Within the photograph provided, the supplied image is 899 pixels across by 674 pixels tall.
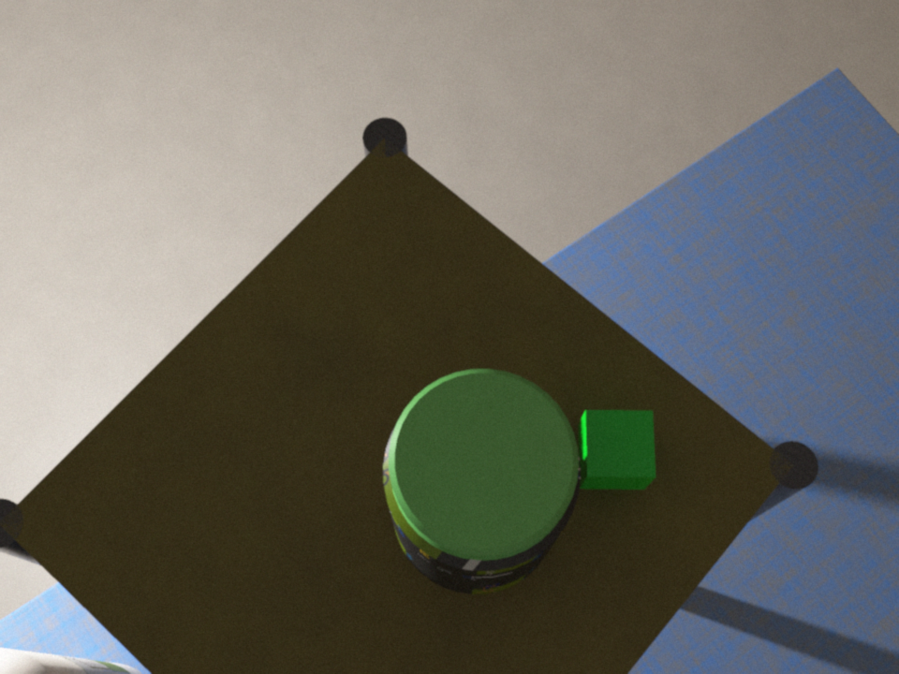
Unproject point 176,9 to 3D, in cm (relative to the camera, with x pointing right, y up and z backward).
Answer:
(-42.4, 50.9, -176.4)

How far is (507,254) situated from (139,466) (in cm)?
18.0

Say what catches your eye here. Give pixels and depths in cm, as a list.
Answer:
- jar (480, 479): 35.8 cm

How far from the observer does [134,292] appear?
161.9cm

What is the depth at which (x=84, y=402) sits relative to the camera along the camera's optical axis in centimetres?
156.9

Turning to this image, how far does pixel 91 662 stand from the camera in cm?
75.3

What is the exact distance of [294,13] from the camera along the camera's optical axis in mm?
1763

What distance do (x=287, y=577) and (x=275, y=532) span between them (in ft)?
0.06

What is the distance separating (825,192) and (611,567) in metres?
0.62

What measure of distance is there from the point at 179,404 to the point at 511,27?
1.39 m

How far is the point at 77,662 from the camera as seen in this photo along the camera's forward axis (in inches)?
28.09

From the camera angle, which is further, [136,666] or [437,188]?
[136,666]

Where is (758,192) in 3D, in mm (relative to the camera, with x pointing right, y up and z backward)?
(266, 124, -976)

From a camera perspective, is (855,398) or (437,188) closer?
(437,188)

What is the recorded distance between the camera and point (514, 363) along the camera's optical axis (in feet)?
1.58

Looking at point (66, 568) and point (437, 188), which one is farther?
point (437, 188)

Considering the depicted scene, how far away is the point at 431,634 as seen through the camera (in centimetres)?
44.7

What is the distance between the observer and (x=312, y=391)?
477 millimetres
